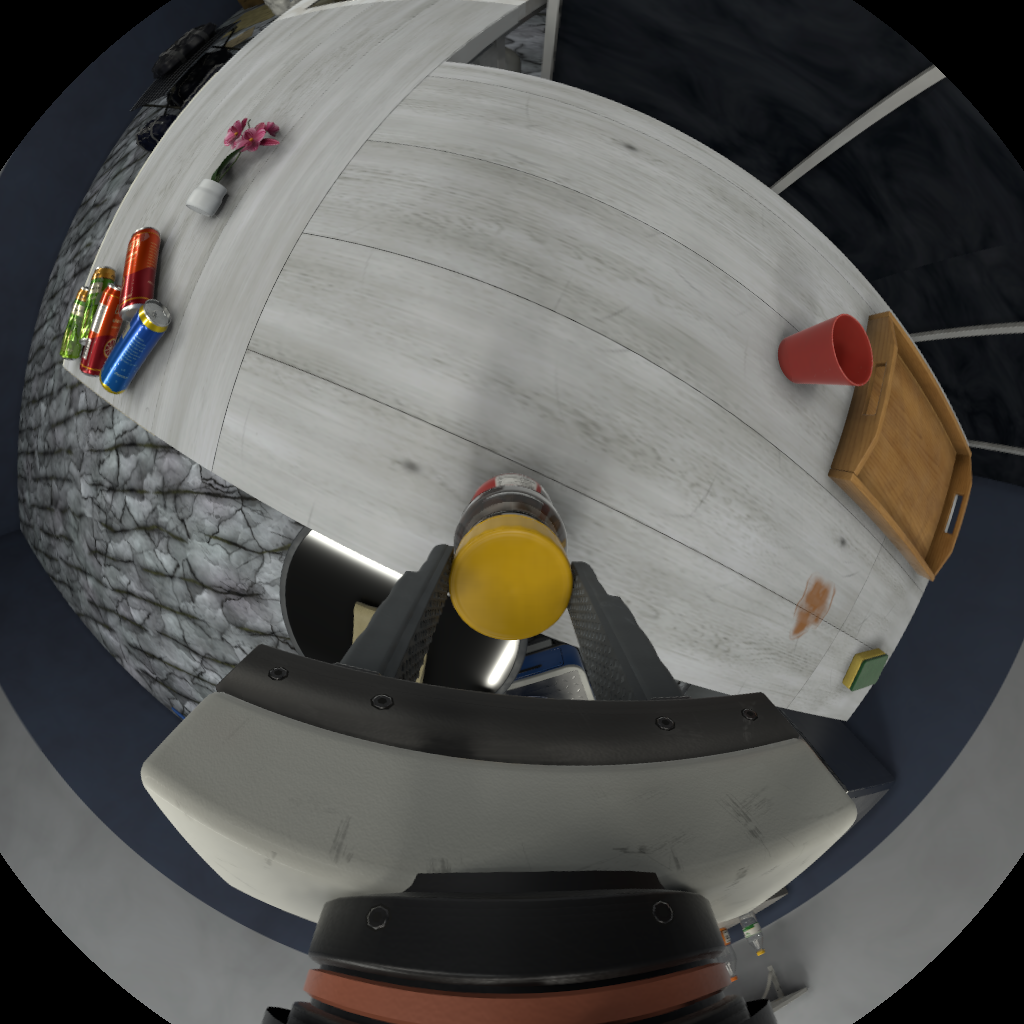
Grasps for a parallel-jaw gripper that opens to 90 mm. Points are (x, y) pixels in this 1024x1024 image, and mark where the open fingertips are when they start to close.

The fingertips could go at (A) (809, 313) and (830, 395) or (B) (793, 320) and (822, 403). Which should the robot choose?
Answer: A

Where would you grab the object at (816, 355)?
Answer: [[807, 319], [830, 393]]

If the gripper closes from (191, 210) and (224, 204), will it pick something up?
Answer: Yes

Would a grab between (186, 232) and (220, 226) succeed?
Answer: No

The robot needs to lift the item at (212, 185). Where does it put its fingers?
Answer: [[198, 218], [225, 181]]

